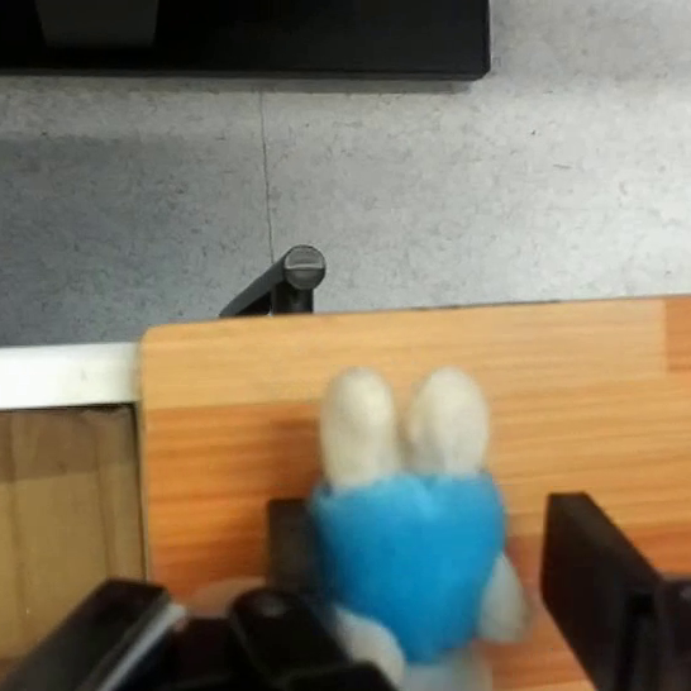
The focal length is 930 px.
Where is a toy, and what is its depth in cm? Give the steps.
Position in the image: (422, 584)
Opposite edges: (324, 580), (504, 543)
Size in pixels = sqrt((504 - 324)^2 + (580 - 543)^2) = 184 px
True size: about 3.3 cm
Depth = focal length * true size / size in pixels = 930 * 3.3 / 184 = 16.7 cm
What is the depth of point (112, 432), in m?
0.25
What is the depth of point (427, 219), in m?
0.79
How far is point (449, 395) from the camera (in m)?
0.17
